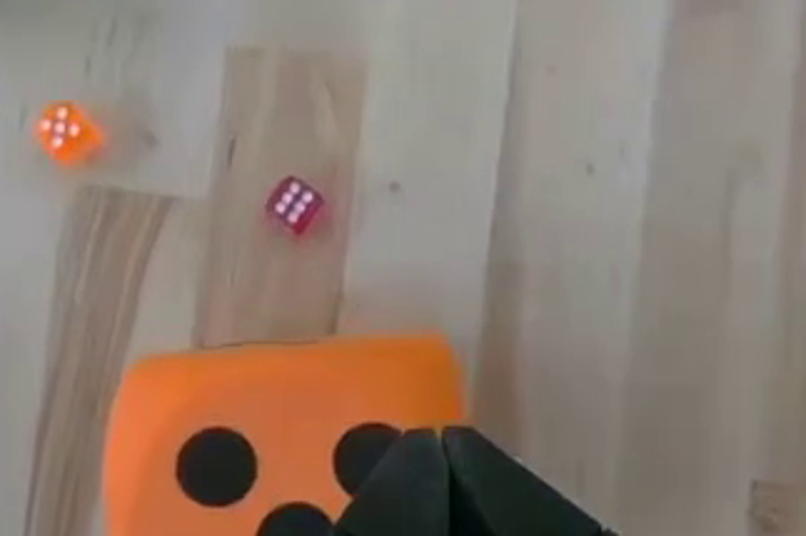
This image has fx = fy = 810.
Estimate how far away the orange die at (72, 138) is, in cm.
23.3
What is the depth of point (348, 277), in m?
0.248
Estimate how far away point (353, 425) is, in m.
0.167
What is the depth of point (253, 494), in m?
0.166
